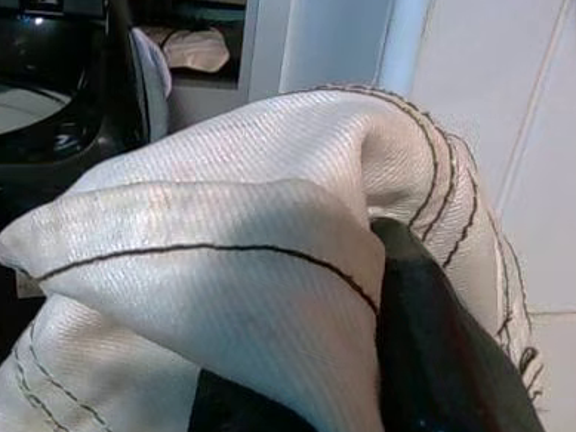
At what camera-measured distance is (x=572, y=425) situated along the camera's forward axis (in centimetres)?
32.4

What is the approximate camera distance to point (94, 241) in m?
0.07

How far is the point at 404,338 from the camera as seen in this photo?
62 mm

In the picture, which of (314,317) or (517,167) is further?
(517,167)

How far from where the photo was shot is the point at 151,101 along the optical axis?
519mm

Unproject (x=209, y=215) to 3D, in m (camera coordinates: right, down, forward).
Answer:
(-0.009, 0.000, 0.066)

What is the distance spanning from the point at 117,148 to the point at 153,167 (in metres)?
0.38

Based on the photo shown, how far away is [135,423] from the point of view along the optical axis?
0.318 ft

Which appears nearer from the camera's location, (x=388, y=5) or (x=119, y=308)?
(x=119, y=308)

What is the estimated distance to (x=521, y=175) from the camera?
0.24 metres

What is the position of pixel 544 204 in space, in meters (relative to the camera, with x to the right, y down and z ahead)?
(0.107, -0.005, 0.250)

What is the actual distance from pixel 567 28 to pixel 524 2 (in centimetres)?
2.1

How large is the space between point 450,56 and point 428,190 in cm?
13.2

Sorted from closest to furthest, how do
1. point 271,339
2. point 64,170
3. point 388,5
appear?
point 271,339 → point 388,5 → point 64,170

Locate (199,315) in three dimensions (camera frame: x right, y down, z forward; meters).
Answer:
(-0.009, 0.010, 0.062)

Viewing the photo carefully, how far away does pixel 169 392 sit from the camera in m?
0.09

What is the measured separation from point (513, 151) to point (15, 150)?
35.9 centimetres

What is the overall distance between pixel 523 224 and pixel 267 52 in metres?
0.17

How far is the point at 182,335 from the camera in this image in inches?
2.48

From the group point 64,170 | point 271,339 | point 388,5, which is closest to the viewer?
point 271,339

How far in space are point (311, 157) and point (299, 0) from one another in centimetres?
25.5

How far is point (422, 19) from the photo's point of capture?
0.671 feet

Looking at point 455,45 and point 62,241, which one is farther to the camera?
point 455,45
